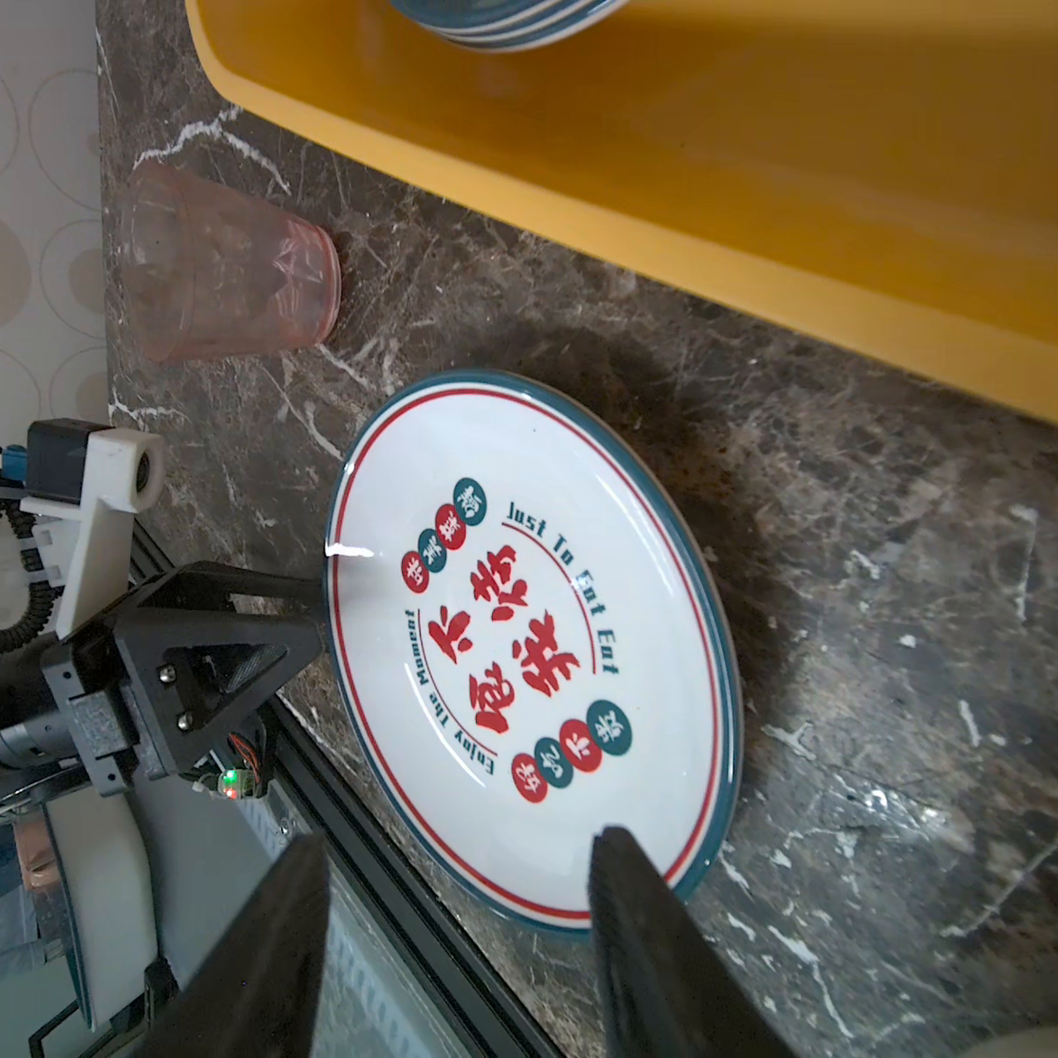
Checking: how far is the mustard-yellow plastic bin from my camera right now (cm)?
Approximately 12 centimeters.
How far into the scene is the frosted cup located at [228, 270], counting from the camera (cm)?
Approximately 24 centimeters.
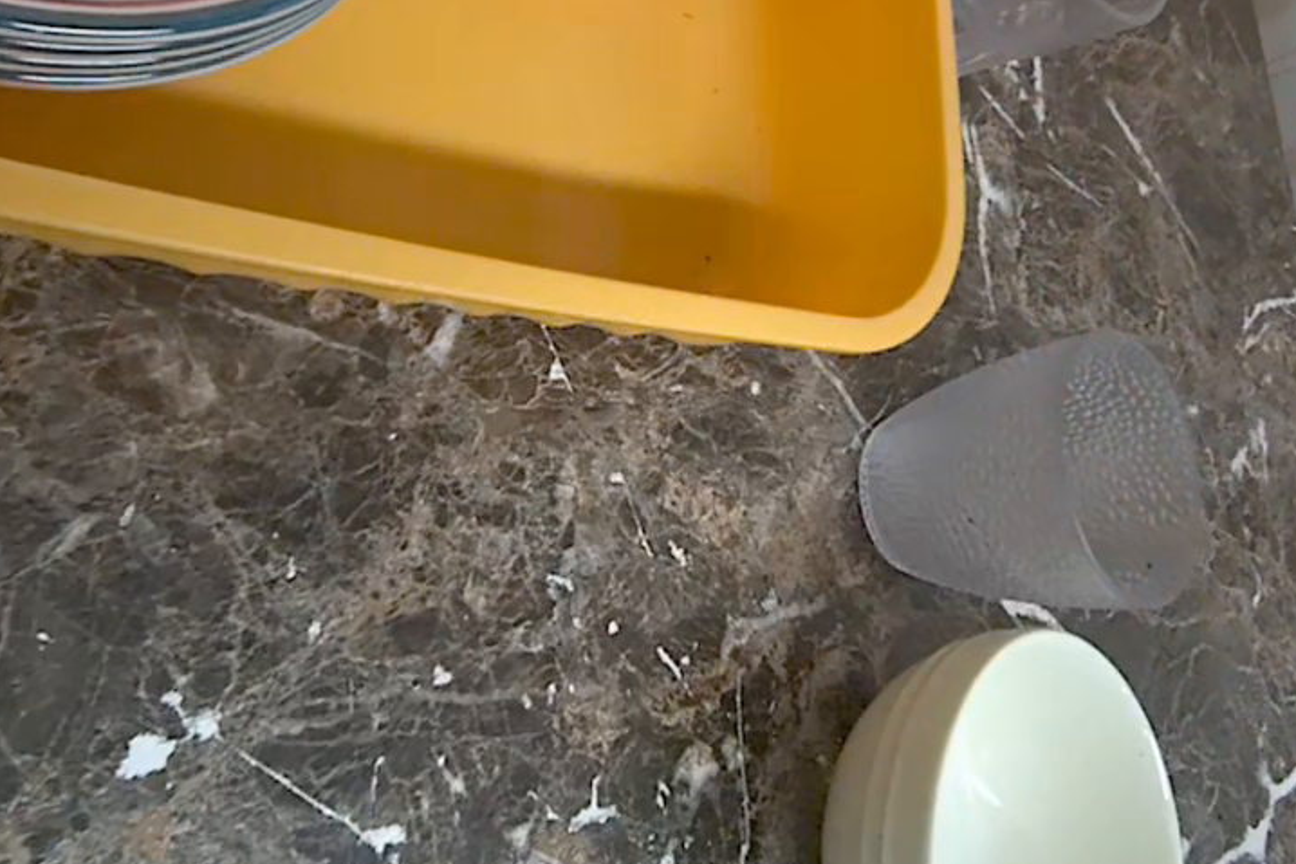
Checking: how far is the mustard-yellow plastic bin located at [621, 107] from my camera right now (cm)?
Approximately 35 centimeters.
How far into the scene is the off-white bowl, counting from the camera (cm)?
Approximately 37 centimeters.
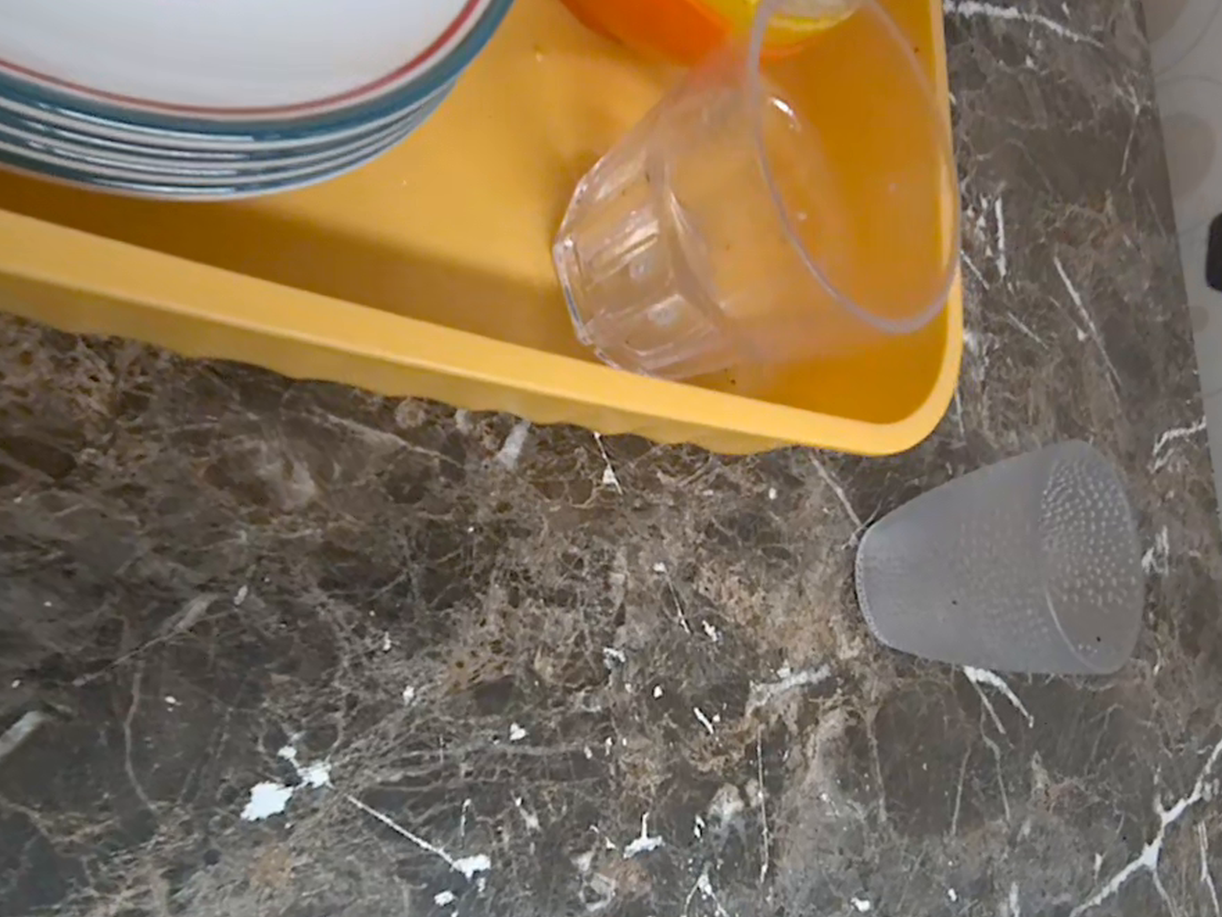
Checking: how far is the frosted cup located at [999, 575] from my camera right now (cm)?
Approximately 30 centimeters.
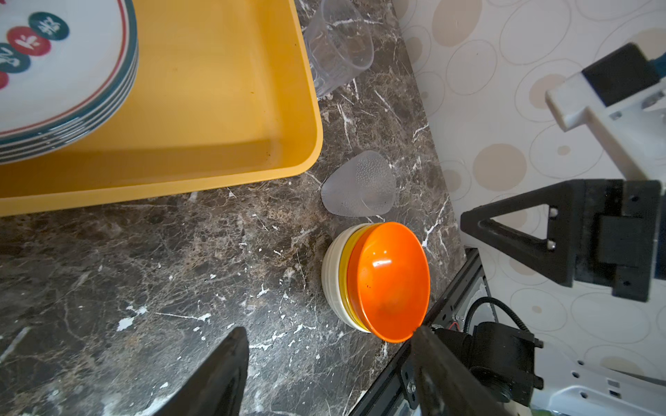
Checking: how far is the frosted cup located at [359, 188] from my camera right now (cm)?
Approximately 26 centimeters.
